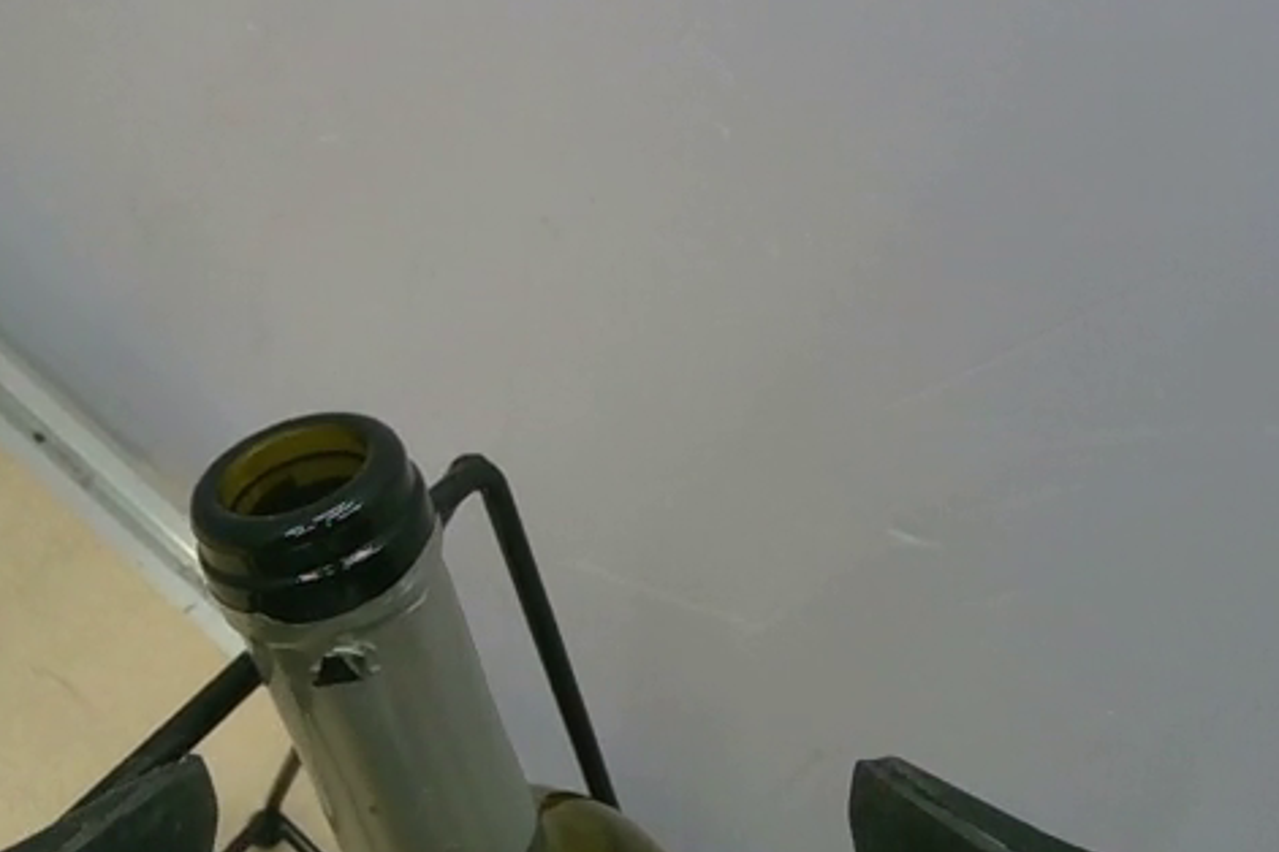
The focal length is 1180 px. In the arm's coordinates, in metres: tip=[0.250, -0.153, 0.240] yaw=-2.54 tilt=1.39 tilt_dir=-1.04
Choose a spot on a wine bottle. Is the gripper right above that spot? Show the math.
Wine bottle: pixel (422, 720)
Going straight down, the gripper lands at: (470, 846)
Error right in the picture ≈ -0.013 m
Error up in the picture ≈ 0.009 m
Picture right, in the arm's axes = (cos(yaw), sin(yaw)) = (cos(-2.54), sin(-2.54)) = (-0.824, -0.566)
Picture up, in the arm's axes = (-sin(yaw), cos(yaw)) = (0.566, -0.824)
Move = error right × picture right + error up × picture up = -0.013 × (-0.824, -0.566) + 0.009 × (0.566, -0.824) = (0.016, 0.000) m
Target = tip + move = (0.250, -0.153) + (0.016, 0.000) = (0.266, -0.153) m
Length of the move = √(0.016² + 0.000²) = 0.016 m
Lined up (within 0.02 m)? 0.016 < 0.02, so yes
